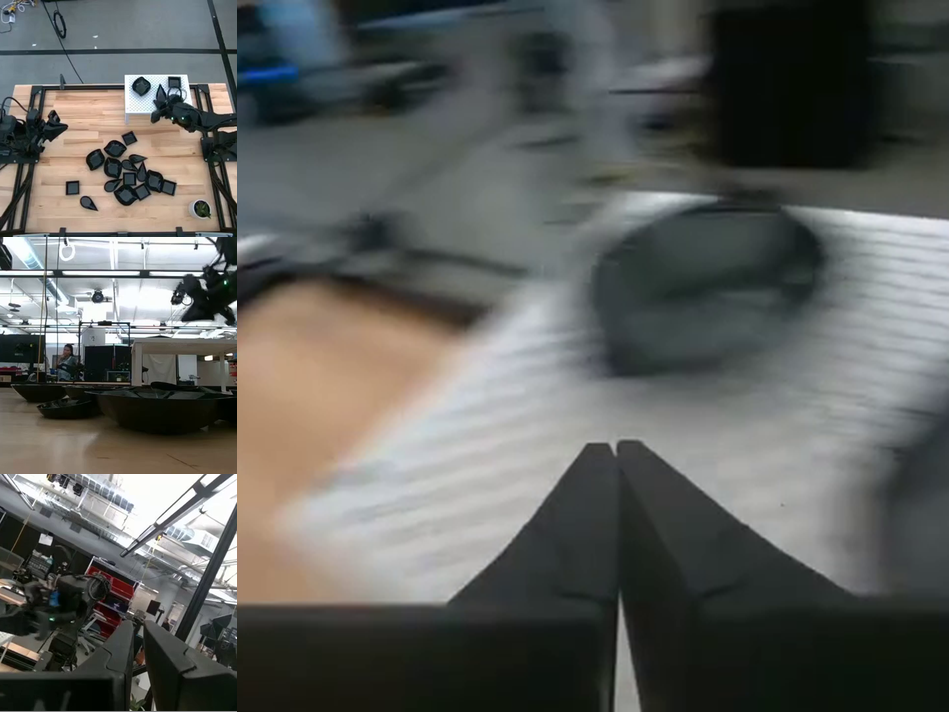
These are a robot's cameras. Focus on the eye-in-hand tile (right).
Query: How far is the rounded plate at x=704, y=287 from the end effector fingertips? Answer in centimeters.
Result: roughly 11.2 cm
